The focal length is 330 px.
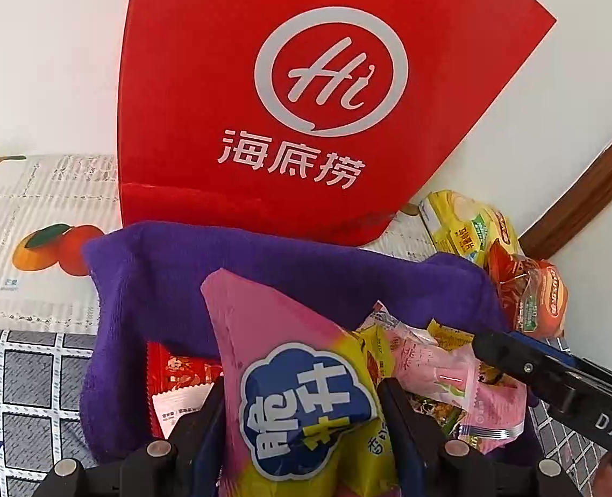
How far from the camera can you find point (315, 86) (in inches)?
6.64

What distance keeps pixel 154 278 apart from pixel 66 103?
0.669 ft

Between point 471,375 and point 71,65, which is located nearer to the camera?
point 471,375

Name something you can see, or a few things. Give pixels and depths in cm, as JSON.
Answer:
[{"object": "pink-and-yellow snack bag", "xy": [297, 411], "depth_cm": 7.6}]

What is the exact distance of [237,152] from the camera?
201 mm

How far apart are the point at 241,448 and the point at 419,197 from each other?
408 mm

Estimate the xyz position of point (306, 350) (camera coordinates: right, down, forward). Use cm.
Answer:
(0.0, 2.8, 8.7)

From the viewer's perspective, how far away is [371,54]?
0.15m

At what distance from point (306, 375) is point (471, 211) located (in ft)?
1.16

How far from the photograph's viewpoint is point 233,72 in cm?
15.5

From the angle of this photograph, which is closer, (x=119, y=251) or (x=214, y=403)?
(x=214, y=403)

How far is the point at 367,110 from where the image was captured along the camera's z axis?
18.5cm

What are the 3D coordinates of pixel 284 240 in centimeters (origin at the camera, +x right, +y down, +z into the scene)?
(-1.6, -0.6, 23.8)

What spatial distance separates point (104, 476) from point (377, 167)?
0.744 ft

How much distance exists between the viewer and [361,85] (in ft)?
0.56

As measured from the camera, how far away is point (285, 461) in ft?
0.23

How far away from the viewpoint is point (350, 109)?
0.18 metres

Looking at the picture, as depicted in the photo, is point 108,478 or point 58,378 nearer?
point 108,478
